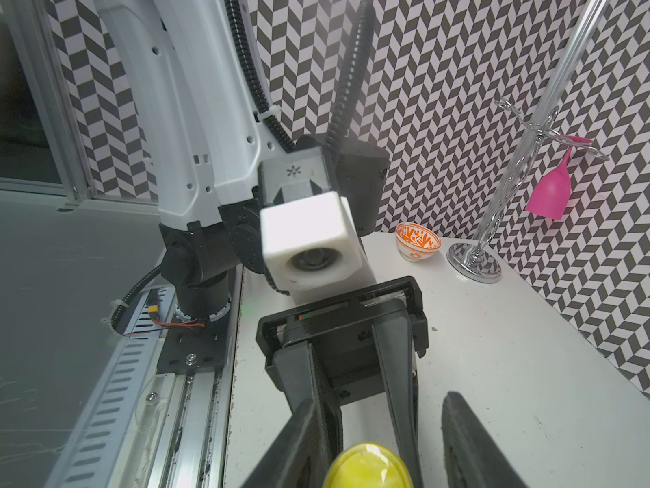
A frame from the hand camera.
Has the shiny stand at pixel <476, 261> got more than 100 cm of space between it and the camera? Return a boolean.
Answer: False
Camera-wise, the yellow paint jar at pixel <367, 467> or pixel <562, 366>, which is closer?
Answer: The yellow paint jar at pixel <367, 467>.
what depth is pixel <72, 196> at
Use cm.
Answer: 59.6 cm.
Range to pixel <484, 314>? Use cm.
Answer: 55.5 cm.
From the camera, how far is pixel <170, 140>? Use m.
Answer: 0.303 m.
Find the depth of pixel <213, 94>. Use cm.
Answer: 25.0 cm.
